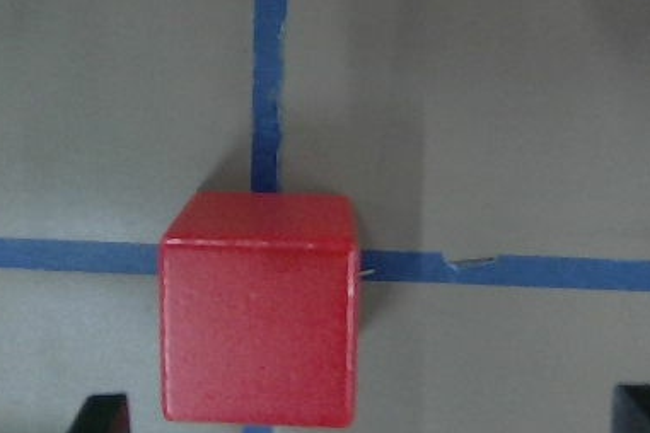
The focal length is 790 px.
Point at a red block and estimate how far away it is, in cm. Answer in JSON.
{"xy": [260, 270], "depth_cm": 19.4}
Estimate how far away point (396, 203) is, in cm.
24.0
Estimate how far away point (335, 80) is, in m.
0.235
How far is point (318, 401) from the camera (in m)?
0.198
